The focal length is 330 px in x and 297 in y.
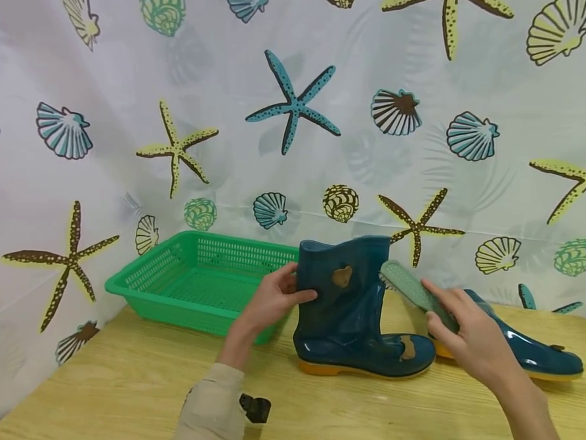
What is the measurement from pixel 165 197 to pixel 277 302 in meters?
0.414

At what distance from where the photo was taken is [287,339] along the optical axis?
2.088 ft

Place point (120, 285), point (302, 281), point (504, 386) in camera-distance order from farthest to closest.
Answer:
point (120, 285), point (302, 281), point (504, 386)

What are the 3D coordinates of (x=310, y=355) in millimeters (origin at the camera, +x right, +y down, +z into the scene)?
(31, 252, 557)

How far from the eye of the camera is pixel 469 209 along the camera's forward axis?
659 millimetres

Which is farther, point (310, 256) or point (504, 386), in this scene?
point (310, 256)

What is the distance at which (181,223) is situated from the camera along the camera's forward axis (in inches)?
31.89

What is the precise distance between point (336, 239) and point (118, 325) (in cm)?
49.0

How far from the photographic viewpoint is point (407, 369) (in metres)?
0.538

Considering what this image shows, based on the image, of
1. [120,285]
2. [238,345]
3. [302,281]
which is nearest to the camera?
[238,345]

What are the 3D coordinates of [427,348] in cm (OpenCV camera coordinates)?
(23.0, 24.3, 55.2)

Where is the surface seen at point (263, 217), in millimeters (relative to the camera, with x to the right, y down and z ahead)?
(-70, -7, 812)

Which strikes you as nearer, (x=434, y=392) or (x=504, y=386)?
(x=504, y=386)

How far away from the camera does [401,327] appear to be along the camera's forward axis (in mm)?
687

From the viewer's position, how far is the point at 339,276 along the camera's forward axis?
492 mm

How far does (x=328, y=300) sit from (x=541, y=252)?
490 millimetres

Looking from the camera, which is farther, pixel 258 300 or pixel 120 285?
pixel 120 285

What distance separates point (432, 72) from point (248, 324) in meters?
0.552

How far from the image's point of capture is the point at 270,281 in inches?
19.75

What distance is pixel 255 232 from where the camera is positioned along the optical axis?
32.95 inches

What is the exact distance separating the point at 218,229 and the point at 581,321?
866mm

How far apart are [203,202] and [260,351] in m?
0.399

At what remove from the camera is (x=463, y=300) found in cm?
39.6
